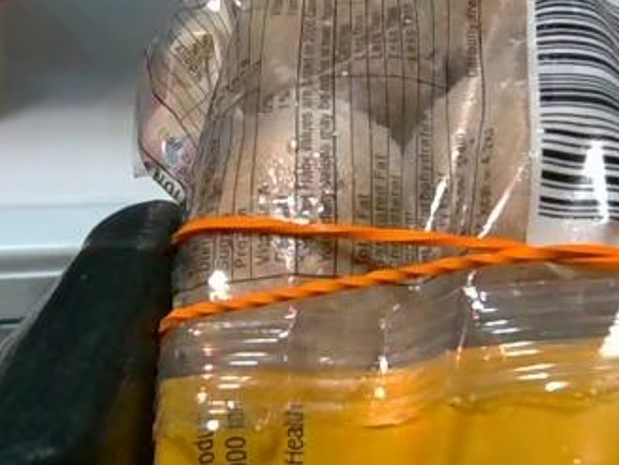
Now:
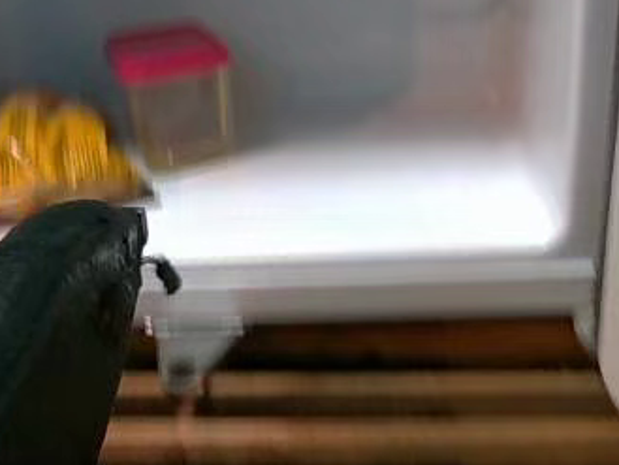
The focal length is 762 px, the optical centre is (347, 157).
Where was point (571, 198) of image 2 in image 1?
hidden
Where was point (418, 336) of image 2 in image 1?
hidden
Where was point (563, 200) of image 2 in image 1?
hidden
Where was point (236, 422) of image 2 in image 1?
hidden
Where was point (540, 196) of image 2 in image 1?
hidden
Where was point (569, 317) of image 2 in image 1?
hidden
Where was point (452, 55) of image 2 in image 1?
hidden
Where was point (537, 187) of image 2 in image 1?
hidden
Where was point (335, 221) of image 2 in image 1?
hidden
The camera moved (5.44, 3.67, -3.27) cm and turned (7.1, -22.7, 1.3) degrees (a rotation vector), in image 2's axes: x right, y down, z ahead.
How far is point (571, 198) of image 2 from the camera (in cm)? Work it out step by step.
Match in image 1: hidden, so can't triangulate
Depth ≈ 33.7 cm
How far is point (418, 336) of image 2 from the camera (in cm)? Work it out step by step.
Match in image 1: hidden, so can't triangulate
Depth ≈ 36.1 cm
